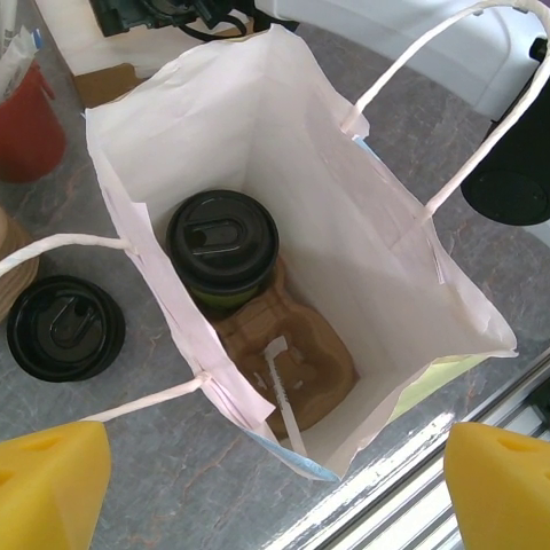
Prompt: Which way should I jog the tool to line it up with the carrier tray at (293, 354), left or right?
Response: right

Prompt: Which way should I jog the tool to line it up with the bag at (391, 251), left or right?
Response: right

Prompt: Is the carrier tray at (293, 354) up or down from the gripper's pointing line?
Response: down

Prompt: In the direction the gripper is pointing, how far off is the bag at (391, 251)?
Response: approx. 179 mm

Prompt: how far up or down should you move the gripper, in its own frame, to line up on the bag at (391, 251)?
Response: 31 mm down

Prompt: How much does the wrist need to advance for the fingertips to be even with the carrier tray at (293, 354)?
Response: approx. 295 mm

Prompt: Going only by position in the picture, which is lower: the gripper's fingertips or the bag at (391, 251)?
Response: the gripper's fingertips

